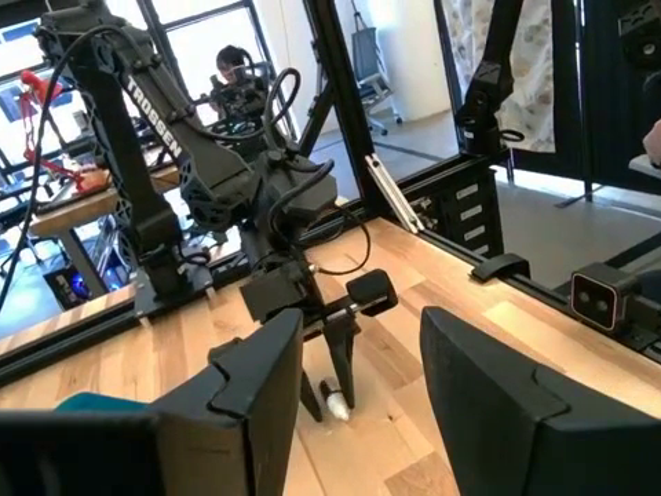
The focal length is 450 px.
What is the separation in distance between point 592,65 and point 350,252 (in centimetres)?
193.0

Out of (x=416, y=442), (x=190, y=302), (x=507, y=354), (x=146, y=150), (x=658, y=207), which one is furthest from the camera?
(x=658, y=207)

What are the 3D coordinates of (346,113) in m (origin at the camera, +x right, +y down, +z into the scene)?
(0.024, -0.207, 0.691)

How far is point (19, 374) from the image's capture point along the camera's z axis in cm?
63.3

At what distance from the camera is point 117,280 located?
2241mm

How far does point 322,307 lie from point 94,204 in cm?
166.4

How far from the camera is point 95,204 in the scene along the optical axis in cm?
176.7

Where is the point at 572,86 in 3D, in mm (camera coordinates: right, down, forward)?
(1152, -772, 2138)

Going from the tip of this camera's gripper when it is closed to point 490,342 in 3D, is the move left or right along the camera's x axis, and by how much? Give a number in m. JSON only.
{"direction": "right", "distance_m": 0.022}

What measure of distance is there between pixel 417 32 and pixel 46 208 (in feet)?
10.122

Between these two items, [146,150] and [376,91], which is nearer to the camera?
[146,150]

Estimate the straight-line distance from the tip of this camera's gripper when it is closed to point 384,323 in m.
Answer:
0.398

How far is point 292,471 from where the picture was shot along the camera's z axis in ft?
1.180

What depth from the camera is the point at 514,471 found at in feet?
0.212

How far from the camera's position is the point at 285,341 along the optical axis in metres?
0.085

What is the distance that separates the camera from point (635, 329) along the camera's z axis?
0.381m

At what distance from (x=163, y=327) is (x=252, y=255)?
280 mm

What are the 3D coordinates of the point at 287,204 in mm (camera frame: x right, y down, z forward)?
(-37, -37, 384)

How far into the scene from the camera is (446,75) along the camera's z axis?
2.797m

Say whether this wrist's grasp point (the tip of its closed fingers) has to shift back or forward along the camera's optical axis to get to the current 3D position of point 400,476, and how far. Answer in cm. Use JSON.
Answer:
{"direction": "forward", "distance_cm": 21.9}

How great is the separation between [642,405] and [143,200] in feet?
1.943

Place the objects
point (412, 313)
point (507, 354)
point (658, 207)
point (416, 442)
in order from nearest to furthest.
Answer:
point (507, 354)
point (416, 442)
point (412, 313)
point (658, 207)

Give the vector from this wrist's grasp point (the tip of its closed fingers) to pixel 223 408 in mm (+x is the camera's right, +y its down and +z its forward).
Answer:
(-23, 2, -50)

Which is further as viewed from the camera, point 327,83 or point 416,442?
point 327,83

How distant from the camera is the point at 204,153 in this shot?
18.04 inches

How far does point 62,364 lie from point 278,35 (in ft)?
11.951

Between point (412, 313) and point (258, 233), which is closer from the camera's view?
point (258, 233)
